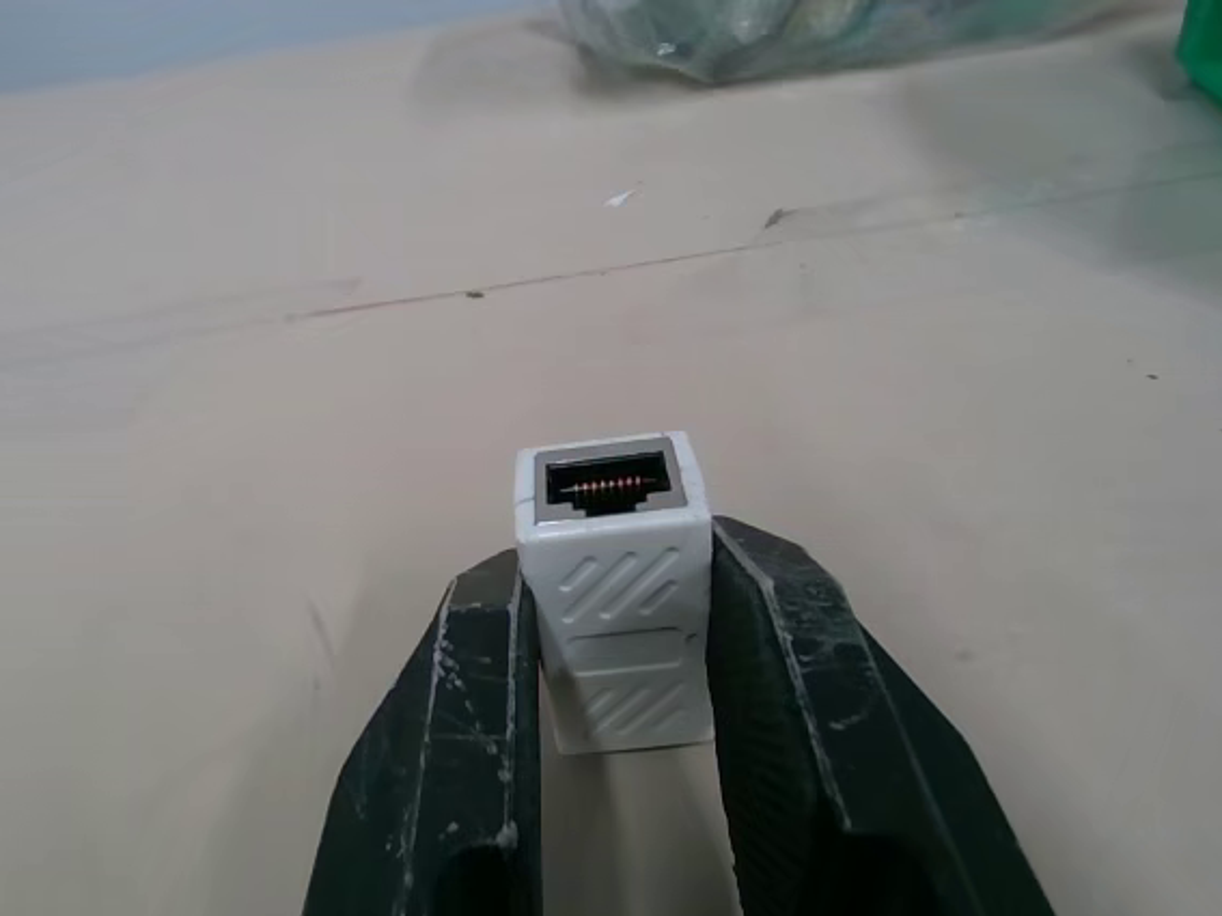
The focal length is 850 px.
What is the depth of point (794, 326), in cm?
18.1
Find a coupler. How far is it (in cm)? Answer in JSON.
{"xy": [613, 589], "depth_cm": 8.8}
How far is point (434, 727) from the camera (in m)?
0.065
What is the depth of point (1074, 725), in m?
0.097
